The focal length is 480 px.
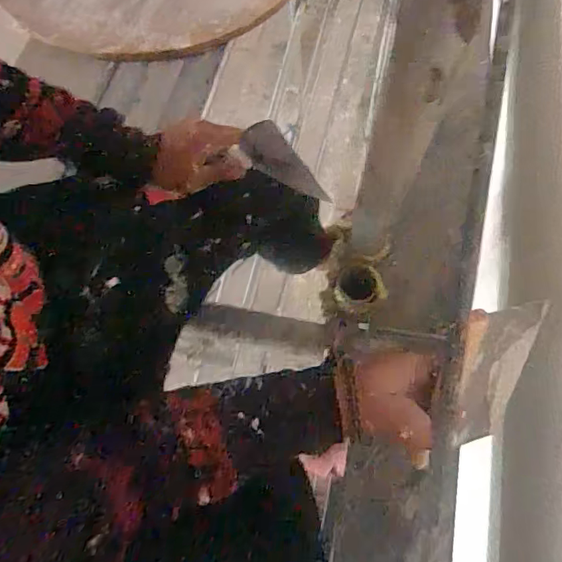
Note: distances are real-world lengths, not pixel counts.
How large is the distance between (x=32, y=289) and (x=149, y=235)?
146mm

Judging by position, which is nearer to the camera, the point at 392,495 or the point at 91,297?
the point at 91,297

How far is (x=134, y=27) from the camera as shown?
2.448ft

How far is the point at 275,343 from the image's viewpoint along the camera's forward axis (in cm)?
66.9

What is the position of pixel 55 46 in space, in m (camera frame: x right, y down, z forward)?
(-0.367, -0.381, 0.767)

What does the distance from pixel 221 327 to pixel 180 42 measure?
447mm

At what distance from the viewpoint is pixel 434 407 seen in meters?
0.48

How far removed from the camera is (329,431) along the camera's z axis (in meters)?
0.49

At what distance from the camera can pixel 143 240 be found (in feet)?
1.83

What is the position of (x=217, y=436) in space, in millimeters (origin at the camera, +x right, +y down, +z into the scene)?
(-52, 130, 467)

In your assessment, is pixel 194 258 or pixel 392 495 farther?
pixel 392 495

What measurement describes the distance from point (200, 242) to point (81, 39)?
455mm

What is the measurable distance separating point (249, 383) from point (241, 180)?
23.3 centimetres

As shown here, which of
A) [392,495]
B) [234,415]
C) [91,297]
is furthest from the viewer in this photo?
[392,495]

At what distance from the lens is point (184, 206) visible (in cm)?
57.1

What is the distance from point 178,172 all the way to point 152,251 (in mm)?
92

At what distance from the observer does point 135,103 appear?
2.472ft

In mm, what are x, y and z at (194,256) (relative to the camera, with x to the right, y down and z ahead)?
(-99, -31, 582)

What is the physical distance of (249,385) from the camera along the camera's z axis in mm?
495

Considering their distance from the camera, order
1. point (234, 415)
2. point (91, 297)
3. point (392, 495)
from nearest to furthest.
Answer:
point (234, 415)
point (91, 297)
point (392, 495)

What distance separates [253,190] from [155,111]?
0.29 meters

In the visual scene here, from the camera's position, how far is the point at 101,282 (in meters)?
0.54
